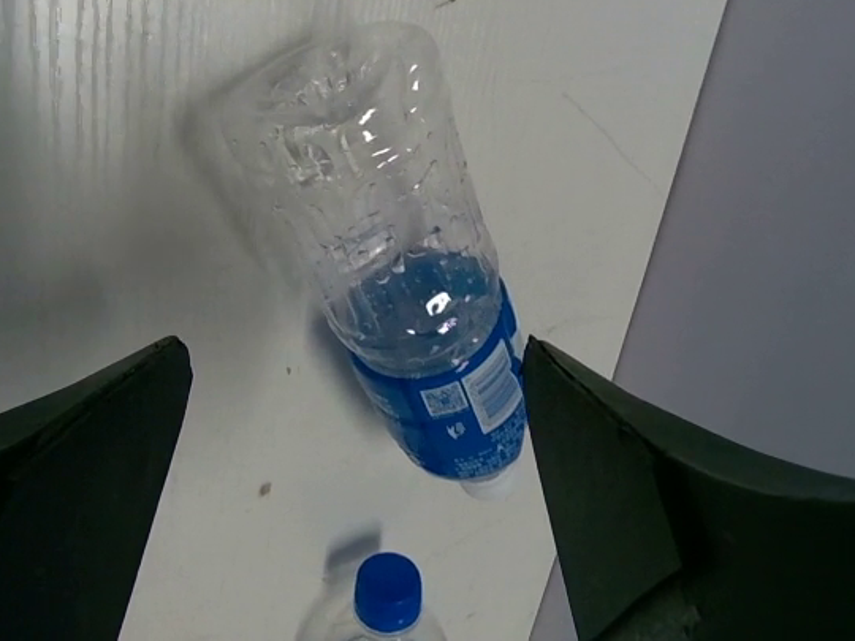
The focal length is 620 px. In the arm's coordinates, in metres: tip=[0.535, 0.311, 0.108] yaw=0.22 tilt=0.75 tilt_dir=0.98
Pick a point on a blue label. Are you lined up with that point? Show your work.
Blue label: pixel (458, 420)
Going straight down, the gripper lands at: (231, 243)
Offset right in the image ≈ 0.054 m
Offset up in the image ≈ -0.057 m
Image right, in the arm's axes = (cos(yaw), sin(yaw)) = (cos(0.22), sin(0.22)) = (0.976, 0.218)
Image up, in the arm's axes = (-sin(yaw), cos(yaw)) = (-0.218, 0.976)
Move = offset right × image right + offset up × image up = 0.054 × (0.976, 0.218) + (-0.057) × (-0.218, 0.976) = (0.065, -0.044) m
Goal = tip + move = (0.535, 0.311) + (0.065, -0.044) = (0.600, 0.267) m
Length of the move = √(0.065² + (-0.044)²) = 0.078 m
Lined up (within 0.02 m)? 0.078 ≥ 0.02, so no
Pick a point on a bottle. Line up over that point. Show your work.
Bottle: pixel (341, 127)
Going straight down, the gripper lands at: (231, 243)
Offset right in the image ≈ 0.042 m
Offset up in the image ≈ 0.036 m
Image right, in the arm's axes = (cos(yaw), sin(yaw)) = (cos(0.22), sin(0.22)) = (0.976, 0.218)
Image up, in the arm's axes = (-sin(yaw), cos(yaw)) = (-0.218, 0.976)
Move = offset right × image right + offset up × image up = 0.042 × (0.976, 0.218) + 0.036 × (-0.218, 0.976) = (0.033, 0.044) m
Goal = tip + move = (0.535, 0.311) + (0.033, 0.044) = (0.568, 0.355) m
Length of the move = √(0.033² + 0.044²) = 0.055 m
Already lined up (within 0.02 m)? 0.055 ≥ 0.02, so no
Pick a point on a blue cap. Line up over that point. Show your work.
Blue cap: pixel (387, 592)
Going straight down, the gripper lands at: (231, 243)
Offset right in the image ≈ 0.044 m
Offset up in the image ≈ -0.164 m
Image right, in the arm's axes = (cos(yaw), sin(yaw)) = (cos(0.22), sin(0.22)) = (0.976, 0.218)
Image up, in the arm's axes = (-sin(yaw), cos(yaw)) = (-0.218, 0.976)
Move = offset right × image right + offset up × image up = 0.044 × (0.976, 0.218) + (-0.164) × (-0.218, 0.976) = (0.079, -0.150) m
Goal = tip + move = (0.535, 0.311) + (0.079, -0.150) = (0.614, 0.161) m
Length of the move = √(0.079² + (-0.150)²) = 0.170 m
Already lined up (within 0.02 m)? 0.170 ≥ 0.02, so no
